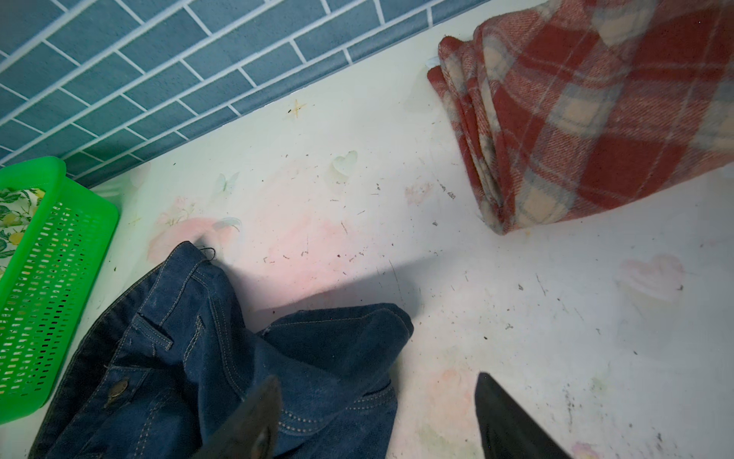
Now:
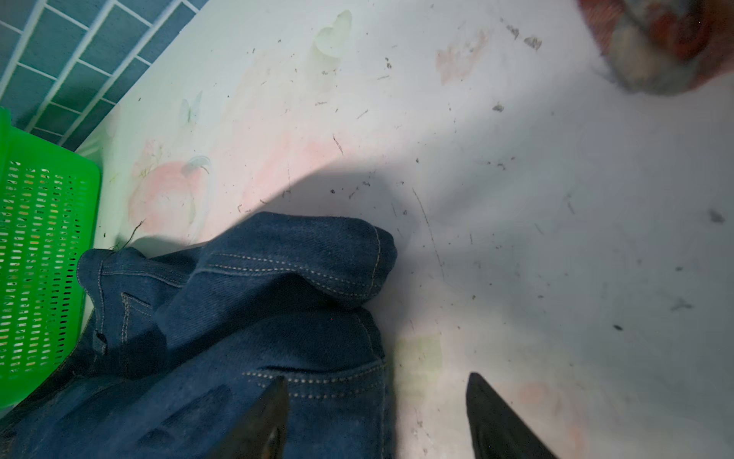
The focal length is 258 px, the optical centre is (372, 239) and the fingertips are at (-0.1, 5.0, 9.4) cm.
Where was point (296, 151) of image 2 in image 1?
[314, 227]
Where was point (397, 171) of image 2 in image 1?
[380, 248]
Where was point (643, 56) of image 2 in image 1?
[491, 215]
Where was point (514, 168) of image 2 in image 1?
[442, 255]
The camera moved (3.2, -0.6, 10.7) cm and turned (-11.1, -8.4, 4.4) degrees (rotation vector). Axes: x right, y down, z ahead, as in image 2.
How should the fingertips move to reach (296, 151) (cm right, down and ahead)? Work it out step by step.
Match in image 1: (314, 227)
Lens distortion: small
Corrected for the turn = (314, 227) rotated by (11.1, 8.4, -4.4) degrees = (349, 180)
Shift in x = 349 − 296 = 53 px
Pixels from centre = 349 − 372 = -23 px
Depth = (focal length × move right − pixels from centre × move ahead) / shift = (258 × 3.2 − (-23) × 10.7) / 53 = (825.6 − (-246.1)) / 53 = 1071.7 / 53 = 20.2 cm
Right of the camera ≈ -6.0 cm
Down from the camera ≈ -6.4 cm
From the fingertips = (right, down, depth) − fingertips = (-6.0, -6.4, 20.2) − (-0.1, 5.0, 9.4) = (-5.9, -11.4, 10.8) cm
Between the fingers? no
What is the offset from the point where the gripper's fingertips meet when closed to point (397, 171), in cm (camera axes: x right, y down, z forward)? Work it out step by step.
Match in image 1: (380, 248)
Lens distortion: small, but non-square pixels can throw off triangulation
Estimated depth ≈ 15.7 cm
Right of the camera ≈ 1.5 cm
Down from the camera ≈ -3.9 cm
From the fingertips = (right, down, depth) − fingertips = (1.5, -3.9, 15.7) − (-0.1, 5.0, 9.4) = (1.6, -8.9, 6.3) cm
Between the fingers? no
